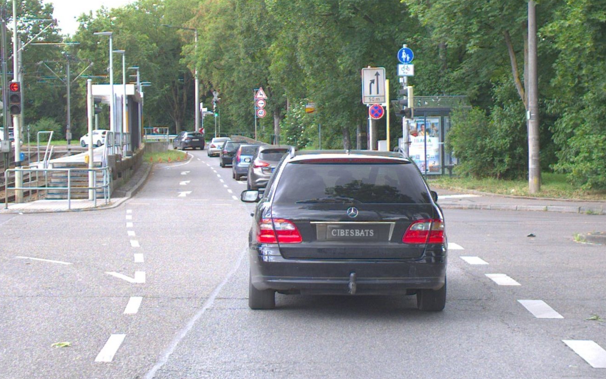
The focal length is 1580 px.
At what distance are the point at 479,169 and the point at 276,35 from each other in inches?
841

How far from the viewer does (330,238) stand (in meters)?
13.0

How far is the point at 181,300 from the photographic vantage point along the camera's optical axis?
1553cm

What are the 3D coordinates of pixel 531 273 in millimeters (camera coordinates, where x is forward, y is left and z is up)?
(19106, -2757, -997)

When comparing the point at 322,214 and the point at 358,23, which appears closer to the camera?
the point at 322,214

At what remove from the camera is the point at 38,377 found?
34.3 ft

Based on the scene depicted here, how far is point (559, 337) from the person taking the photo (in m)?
13.1

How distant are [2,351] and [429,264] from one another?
11.8 ft

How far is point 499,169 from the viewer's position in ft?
159

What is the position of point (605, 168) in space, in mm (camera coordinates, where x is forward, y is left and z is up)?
(39796, -7606, 526)

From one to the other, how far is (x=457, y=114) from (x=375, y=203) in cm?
4292

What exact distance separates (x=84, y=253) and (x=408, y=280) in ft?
31.4

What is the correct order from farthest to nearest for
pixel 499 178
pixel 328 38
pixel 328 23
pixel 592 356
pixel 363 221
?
1. pixel 328 38
2. pixel 328 23
3. pixel 499 178
4. pixel 363 221
5. pixel 592 356

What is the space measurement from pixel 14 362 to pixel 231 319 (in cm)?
317

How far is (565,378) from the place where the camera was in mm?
10726

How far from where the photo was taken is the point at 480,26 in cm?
4449

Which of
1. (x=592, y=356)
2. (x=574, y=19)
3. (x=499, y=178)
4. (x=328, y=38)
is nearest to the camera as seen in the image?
(x=592, y=356)

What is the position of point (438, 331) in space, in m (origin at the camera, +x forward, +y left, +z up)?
(13.38, -1.15, -1.19)

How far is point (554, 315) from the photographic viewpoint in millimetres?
14588

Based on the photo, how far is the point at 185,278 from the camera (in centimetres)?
1799

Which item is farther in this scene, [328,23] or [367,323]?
[328,23]

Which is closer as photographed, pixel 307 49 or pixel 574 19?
pixel 574 19

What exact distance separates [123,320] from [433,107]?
38014 mm
